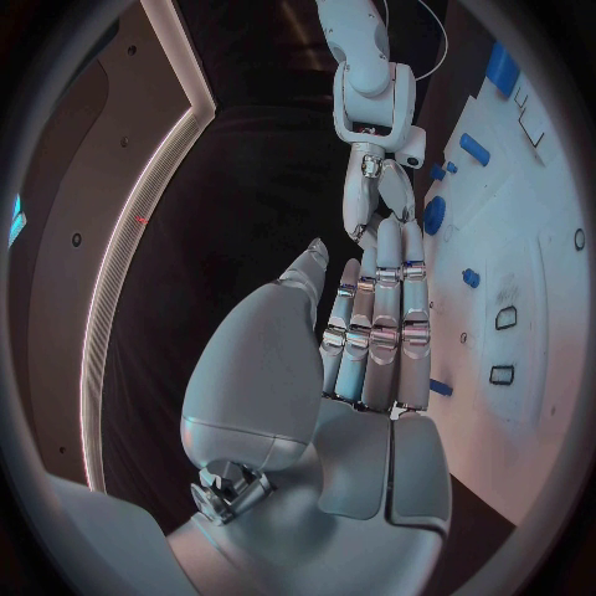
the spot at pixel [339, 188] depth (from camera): 28.1 inches
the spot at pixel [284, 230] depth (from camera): 28.0 inches
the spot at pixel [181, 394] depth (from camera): 24.7 inches
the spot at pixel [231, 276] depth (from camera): 27.9 inches
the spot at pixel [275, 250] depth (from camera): 27.6 inches
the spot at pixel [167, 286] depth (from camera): 29.8 inches
